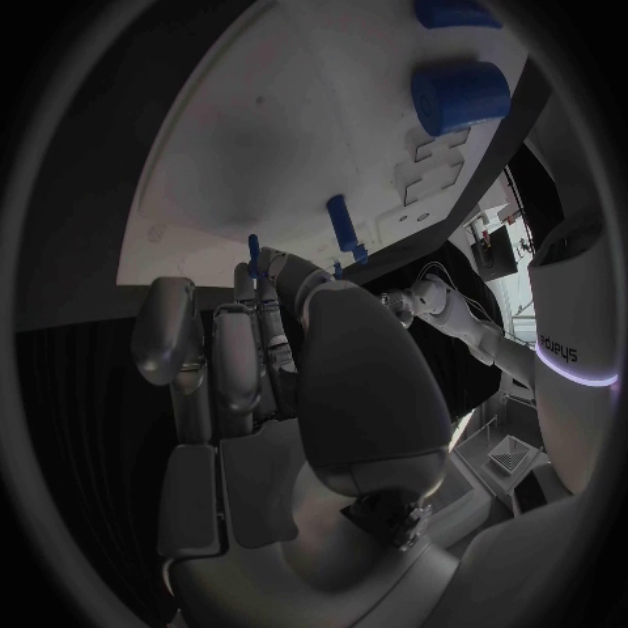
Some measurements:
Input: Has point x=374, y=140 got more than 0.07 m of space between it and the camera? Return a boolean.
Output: True
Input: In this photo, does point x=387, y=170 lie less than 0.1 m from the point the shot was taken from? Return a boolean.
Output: False
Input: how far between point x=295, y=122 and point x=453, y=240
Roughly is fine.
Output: ~1.73 m
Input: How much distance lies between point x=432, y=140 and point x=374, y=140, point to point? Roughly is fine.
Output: ~0.05 m
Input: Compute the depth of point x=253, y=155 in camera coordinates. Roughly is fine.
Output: ~0.08 m
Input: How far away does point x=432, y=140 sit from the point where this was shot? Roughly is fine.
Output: ~0.09 m
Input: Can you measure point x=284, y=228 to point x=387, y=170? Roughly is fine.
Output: ~0.11 m
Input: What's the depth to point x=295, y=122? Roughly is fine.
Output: ~0.07 m
